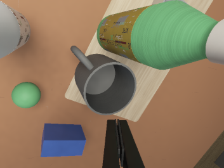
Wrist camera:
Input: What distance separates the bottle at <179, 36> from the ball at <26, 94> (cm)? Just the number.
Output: 20.5
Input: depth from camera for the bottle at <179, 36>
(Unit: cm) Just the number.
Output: 11.4
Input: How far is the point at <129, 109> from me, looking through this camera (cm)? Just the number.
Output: 34.5
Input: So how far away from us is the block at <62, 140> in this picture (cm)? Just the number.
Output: 24.2
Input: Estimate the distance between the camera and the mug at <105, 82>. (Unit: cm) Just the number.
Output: 28.8
